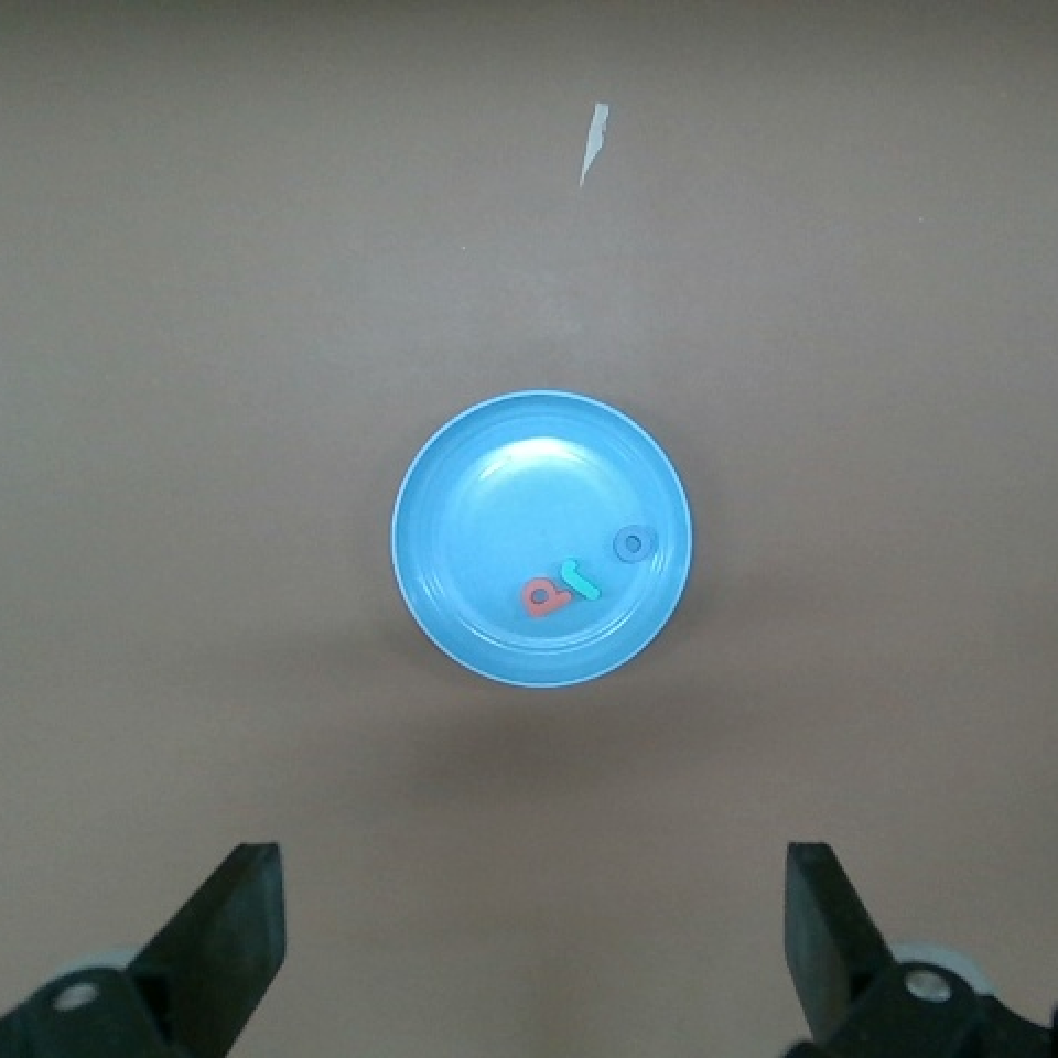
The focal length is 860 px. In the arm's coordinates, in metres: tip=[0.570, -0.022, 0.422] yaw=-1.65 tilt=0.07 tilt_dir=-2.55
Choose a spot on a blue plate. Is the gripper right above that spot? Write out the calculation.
Blue plate: at (543, 519)
Spot straight below the gripper: (548, 539)
Offset right in the image ≈ -0.003 m
Offset up in the image ≈ 0.015 m
Image right, in the arm's axes = (cos(yaw), sin(yaw)) = (cos(-1.65), sin(-1.65)) = (-0.079, -0.997)
Image up, in the arm's axes = (-sin(yaw), cos(yaw)) = (0.997, -0.079)
Move = offset right × image right + offset up × image up = -0.003 × (-0.079, -0.997) + 0.015 × (0.997, -0.079) = (0.015, 0.002) m
Target = tip + move = (0.570, -0.022) + (0.015, 0.002) = (0.585, -0.020) m
Distance to move = √(0.015² + 0.002²) = 0.015 m
Lined up (within 0.02 m)? 0.015 < 0.02, so yes
